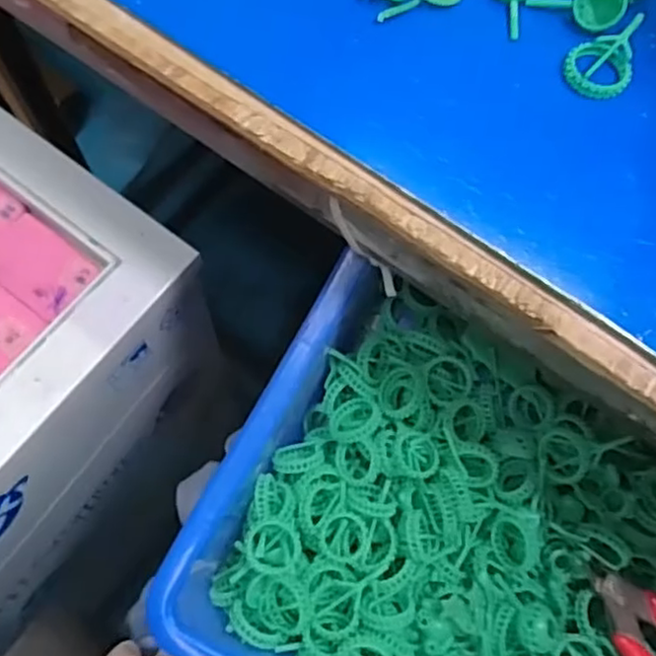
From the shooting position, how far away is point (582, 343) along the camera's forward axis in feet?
0.762

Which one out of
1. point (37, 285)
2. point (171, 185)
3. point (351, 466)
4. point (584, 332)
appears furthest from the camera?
point (171, 185)

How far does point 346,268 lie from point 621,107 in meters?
0.131

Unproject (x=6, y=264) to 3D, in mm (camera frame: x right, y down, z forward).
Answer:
(-202, -40, 410)

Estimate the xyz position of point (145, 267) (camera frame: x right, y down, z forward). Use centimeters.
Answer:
(-10.9, -3.6, 39.2)

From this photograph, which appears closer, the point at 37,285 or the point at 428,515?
the point at 428,515

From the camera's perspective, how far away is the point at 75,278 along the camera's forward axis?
0.409 m

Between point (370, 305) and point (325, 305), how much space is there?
0.062m

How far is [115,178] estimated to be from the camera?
103.0 cm

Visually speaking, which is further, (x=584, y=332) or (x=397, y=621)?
(x=397, y=621)

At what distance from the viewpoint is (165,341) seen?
44.9 centimetres

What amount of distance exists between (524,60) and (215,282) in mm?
806

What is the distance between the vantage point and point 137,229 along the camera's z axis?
39.9 cm

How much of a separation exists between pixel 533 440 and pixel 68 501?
1.078ft

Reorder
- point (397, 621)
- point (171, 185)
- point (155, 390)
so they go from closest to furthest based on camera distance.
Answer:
point (397, 621), point (155, 390), point (171, 185)

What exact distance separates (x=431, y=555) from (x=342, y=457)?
6.1 cm

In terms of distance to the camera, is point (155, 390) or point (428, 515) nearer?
point (428, 515)

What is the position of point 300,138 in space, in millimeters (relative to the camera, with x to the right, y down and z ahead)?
(-11, -73, 251)

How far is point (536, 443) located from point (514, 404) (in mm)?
25

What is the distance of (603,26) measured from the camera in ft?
0.882

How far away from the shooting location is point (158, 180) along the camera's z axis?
38.79 inches

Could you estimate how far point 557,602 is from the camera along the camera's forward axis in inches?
12.72

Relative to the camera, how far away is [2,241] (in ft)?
1.365
